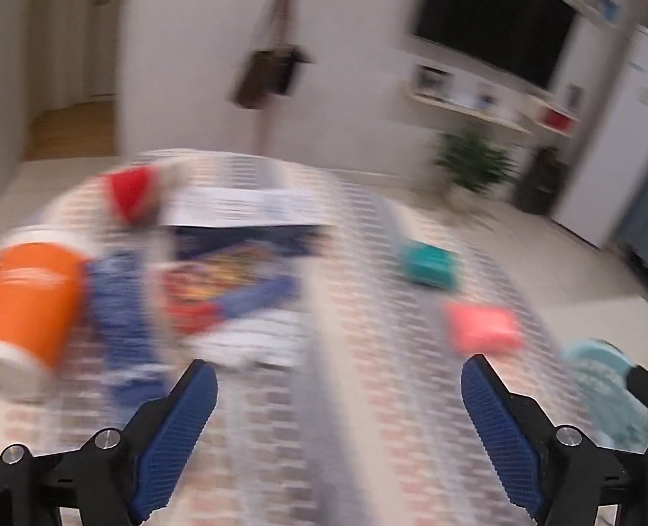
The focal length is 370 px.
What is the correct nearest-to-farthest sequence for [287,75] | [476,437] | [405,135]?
[476,437]
[287,75]
[405,135]

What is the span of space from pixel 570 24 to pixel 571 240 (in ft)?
4.990

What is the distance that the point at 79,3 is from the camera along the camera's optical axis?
1.859 m

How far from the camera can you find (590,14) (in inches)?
59.16

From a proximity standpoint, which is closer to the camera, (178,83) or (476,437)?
(476,437)

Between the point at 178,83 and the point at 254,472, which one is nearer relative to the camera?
the point at 254,472

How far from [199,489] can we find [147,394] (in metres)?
0.068

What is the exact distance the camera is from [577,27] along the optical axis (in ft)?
5.159

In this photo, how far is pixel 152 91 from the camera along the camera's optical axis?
57.71 inches

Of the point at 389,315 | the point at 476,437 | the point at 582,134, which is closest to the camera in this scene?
the point at 476,437

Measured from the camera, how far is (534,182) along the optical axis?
224.1cm

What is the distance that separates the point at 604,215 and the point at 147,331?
2.848 metres

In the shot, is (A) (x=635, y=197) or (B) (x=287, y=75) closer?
(B) (x=287, y=75)

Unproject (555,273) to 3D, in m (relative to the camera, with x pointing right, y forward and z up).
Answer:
(1.351, 1.847, -0.057)

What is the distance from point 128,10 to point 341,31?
1.002 metres

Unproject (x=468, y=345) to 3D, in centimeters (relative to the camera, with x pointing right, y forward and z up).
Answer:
(11.4, 27.2, -6.6)

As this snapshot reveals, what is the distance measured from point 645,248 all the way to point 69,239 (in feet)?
10.315

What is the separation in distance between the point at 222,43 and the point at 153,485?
1.743 metres

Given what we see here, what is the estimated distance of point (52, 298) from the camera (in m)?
0.184

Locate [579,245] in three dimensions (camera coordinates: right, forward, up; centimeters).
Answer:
(186.7, 222.5, 13.7)

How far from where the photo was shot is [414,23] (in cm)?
146.1

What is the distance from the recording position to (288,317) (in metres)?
0.261

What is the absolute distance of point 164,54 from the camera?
4.470 feet
